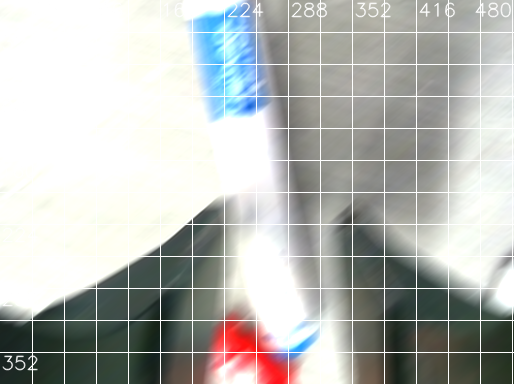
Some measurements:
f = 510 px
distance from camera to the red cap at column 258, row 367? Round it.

17 cm

